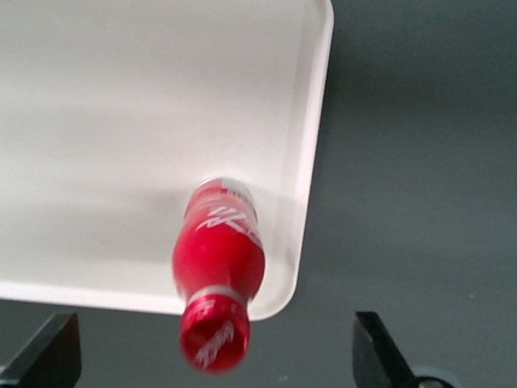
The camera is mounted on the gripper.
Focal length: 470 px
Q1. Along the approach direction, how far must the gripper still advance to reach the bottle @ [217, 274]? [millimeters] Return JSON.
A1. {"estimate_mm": 39}

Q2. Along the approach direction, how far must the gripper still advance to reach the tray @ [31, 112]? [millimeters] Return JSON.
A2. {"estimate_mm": 178}

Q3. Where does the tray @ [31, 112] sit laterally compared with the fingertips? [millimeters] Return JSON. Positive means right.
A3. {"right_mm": -137}

